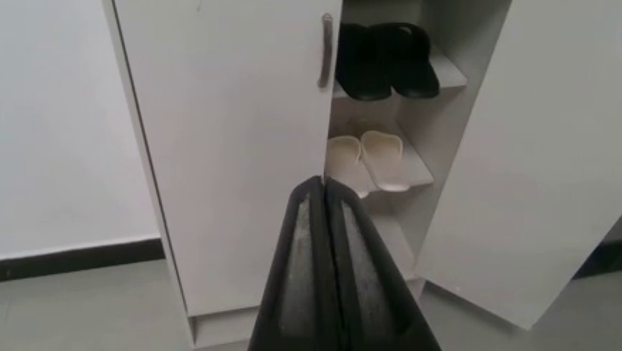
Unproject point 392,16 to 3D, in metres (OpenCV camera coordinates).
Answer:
(0.150, -0.295, 0.899)

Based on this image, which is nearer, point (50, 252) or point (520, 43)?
point (520, 43)

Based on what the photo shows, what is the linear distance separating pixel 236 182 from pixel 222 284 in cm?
25.2

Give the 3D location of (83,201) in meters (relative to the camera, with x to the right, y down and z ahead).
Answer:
(-0.497, 0.055, 0.980)

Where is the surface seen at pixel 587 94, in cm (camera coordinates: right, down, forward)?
(36.3, -10.5, 63.9)

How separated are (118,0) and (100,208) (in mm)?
661

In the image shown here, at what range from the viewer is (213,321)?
3.309 feet

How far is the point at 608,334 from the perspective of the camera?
1.119 meters

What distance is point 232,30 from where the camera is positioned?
0.521 metres

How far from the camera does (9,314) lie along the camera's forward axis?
1004mm

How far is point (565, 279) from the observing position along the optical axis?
79.7 cm

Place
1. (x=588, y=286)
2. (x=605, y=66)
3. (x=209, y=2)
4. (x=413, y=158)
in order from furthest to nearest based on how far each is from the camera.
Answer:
1. (x=588, y=286)
2. (x=413, y=158)
3. (x=605, y=66)
4. (x=209, y=2)

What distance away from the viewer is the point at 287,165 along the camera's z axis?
683mm

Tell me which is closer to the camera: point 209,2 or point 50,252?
point 209,2

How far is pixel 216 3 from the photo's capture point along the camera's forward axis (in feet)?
1.631

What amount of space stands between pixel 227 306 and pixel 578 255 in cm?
61.9

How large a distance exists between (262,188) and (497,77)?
374 millimetres

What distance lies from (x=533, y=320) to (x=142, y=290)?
855mm

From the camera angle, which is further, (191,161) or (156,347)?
(156,347)

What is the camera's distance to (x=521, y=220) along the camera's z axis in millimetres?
792

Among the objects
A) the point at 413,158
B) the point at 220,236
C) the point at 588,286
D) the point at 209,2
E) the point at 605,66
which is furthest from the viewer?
the point at 588,286

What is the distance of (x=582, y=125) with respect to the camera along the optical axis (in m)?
0.663

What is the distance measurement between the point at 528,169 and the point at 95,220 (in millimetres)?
886
